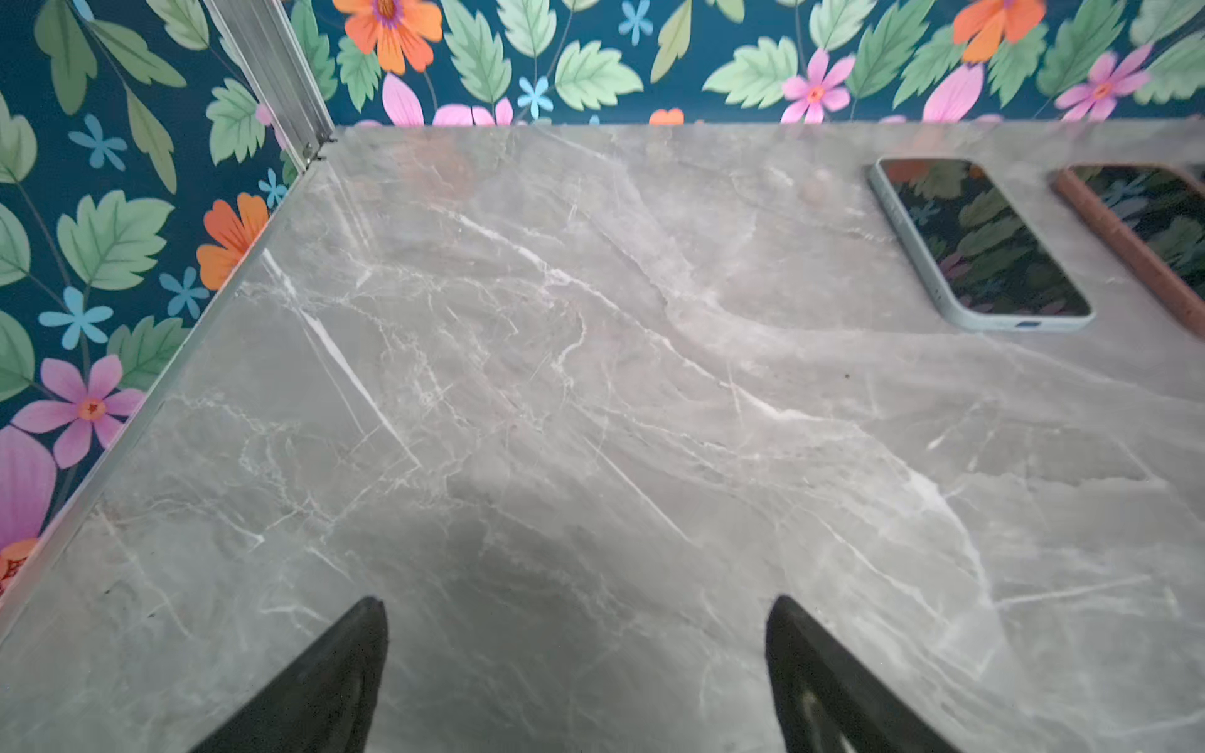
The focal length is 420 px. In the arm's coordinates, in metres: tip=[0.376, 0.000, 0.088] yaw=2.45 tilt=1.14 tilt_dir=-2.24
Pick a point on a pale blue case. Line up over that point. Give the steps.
Pale blue case: at (986, 245)
Spot straight below the gripper: (583, 670)
Error right in the picture ≈ 0.261 m
Error up in the picture ≈ 0.210 m
Picture right, in the arm's axes = (cos(yaw), sin(yaw)) = (cos(2.45), sin(2.45)) = (-0.770, 0.638)
Picture up, in the arm's axes = (-sin(yaw), cos(yaw)) = (-0.638, -0.770)
Move = error right × picture right + error up × picture up = 0.261 × (-0.770, 0.638) + 0.210 × (-0.638, -0.770) = (-0.335, 0.005) m
New position = tip + move = (0.376, 0.000) + (-0.335, 0.005) = (0.041, 0.005) m
Distance to move = √((-0.335)² + 0.005²) = 0.335 m
Lined up before moving (within 0.02 m)? 0.335 ≥ 0.02, so no
